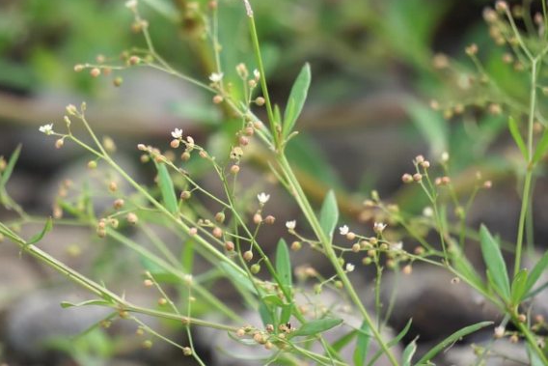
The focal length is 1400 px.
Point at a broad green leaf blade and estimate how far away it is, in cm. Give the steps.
Position in the image: (452, 341)
Edges: (415, 363), (492, 322)
Apparent size = sqrt((492 - 415)^2 + (363 - 322)^2) = 87 px
Actual size: about 2.3 cm
Distance from the camera = focal length * actual size / apparent size = 1400 * 2.3 / 87 = 37.0 cm
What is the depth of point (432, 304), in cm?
49.8
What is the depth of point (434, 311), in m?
0.496
